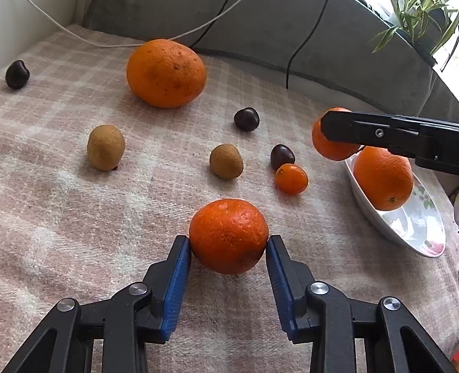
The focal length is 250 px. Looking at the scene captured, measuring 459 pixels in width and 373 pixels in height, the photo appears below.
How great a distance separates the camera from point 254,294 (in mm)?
132

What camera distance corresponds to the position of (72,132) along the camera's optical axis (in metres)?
0.15

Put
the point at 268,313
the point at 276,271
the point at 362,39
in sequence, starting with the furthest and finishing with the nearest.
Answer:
1. the point at 362,39
2. the point at 268,313
3. the point at 276,271

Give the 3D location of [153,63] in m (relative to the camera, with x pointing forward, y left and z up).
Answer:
(0.177, 0.062, 0.100)

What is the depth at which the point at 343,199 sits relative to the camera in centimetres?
22.9

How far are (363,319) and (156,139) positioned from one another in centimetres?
17.9

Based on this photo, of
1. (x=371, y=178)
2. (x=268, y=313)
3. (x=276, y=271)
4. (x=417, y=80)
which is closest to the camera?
(x=276, y=271)

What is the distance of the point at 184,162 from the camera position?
7.14 inches

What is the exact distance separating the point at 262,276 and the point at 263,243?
0.04 meters

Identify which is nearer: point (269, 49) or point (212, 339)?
point (212, 339)

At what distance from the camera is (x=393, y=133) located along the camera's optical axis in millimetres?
102

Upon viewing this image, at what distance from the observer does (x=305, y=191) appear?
0.21m

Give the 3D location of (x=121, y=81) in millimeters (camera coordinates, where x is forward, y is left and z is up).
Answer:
(217, 110, 105)

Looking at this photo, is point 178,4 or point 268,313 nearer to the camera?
point 268,313

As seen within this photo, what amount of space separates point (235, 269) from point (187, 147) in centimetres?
11.3

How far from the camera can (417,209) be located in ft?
0.83

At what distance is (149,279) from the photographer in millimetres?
87

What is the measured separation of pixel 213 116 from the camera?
0.24 m

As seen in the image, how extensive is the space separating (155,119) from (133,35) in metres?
0.22

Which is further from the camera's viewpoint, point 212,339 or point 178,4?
point 178,4

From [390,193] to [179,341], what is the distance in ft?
0.67

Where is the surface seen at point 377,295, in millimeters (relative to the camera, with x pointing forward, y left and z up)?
(160, -119, -89)

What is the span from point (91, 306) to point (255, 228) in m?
0.08
